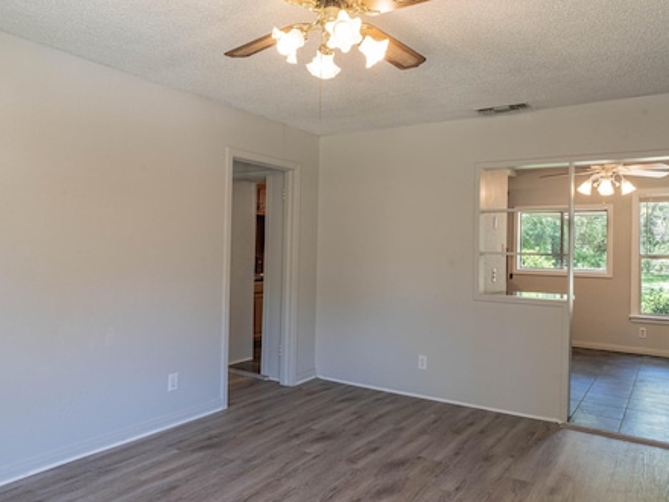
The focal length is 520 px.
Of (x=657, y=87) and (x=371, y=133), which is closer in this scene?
(x=657, y=87)

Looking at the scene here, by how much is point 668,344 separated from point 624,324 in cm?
53

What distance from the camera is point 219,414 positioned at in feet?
13.6

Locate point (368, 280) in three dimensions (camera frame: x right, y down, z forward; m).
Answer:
(0.33, 0.28, 4.99)

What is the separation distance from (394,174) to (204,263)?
6.35 ft

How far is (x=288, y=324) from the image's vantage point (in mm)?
4997

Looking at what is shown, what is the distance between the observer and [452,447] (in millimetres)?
3551

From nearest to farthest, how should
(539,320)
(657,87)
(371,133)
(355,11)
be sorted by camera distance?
1. (355,11)
2. (657,87)
3. (539,320)
4. (371,133)

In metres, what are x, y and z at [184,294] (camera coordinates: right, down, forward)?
(-1.10, 0.32, 3.89)

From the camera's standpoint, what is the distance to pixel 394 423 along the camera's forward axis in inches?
158

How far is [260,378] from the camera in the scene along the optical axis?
17.2 ft

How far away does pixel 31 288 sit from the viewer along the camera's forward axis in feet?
9.78

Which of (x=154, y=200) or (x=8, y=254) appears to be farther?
(x=154, y=200)

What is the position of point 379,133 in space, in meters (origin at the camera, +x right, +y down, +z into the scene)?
(0.43, -1.12, 4.91)

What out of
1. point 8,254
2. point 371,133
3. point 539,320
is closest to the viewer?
point 8,254

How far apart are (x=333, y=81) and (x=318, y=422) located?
2501mm

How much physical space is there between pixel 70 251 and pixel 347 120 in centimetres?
252

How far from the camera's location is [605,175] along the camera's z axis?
5.76 meters

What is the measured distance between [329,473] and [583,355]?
15.4ft

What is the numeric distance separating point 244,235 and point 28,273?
3143 millimetres

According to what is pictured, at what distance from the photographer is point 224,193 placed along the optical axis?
4136mm

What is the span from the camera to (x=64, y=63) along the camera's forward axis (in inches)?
122
